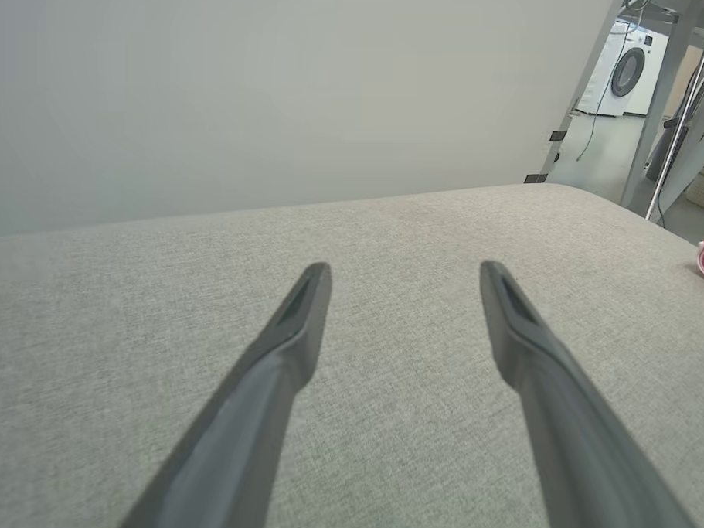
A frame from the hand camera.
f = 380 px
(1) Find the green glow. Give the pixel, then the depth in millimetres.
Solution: I can't tell, because I don't see any green glow.
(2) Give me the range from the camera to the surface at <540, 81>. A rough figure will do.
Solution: 627 mm
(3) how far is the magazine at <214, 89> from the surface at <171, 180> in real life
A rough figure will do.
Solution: I can't spot any magazine.
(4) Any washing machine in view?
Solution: yep
